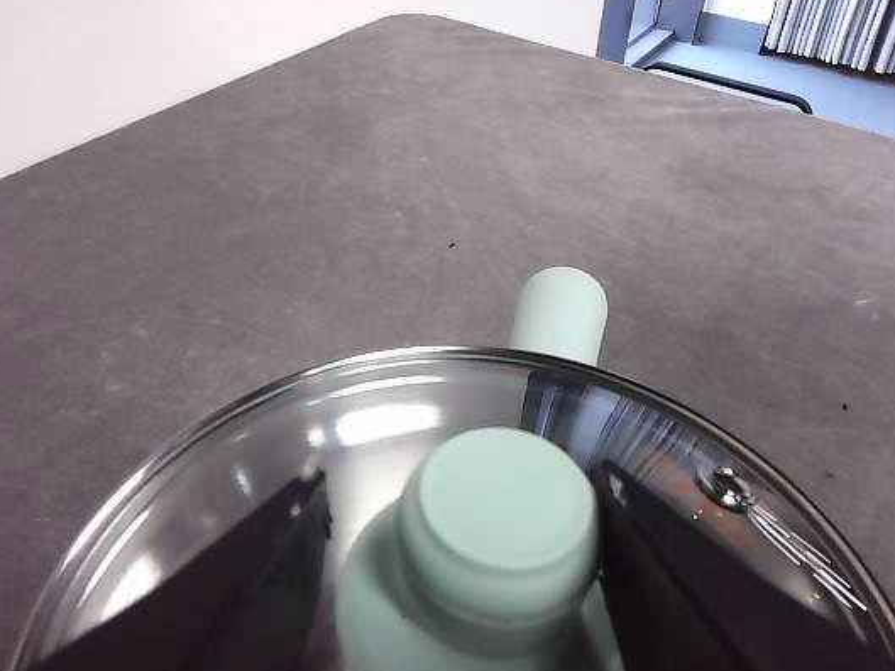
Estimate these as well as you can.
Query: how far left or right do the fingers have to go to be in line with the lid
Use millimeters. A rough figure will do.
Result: Maybe 23 millimeters to the left.
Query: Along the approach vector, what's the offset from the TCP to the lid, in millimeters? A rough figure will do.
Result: Still 51 millimeters.
